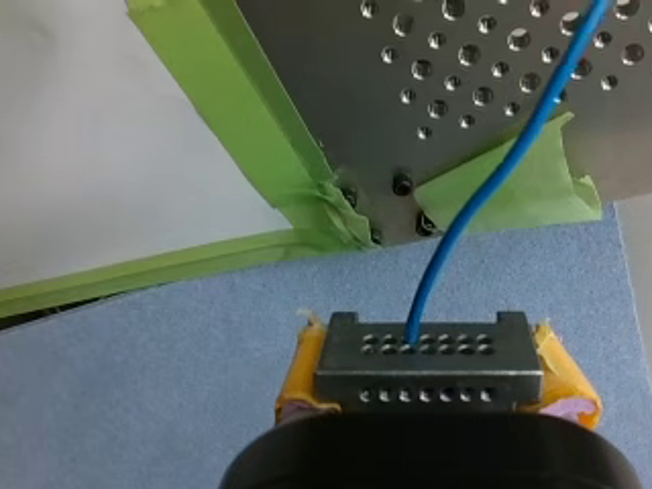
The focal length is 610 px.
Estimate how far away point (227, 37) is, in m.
0.249
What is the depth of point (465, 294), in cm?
39.5
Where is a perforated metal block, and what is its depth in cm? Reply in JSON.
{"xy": [471, 371], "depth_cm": 10.7}
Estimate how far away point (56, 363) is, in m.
0.429
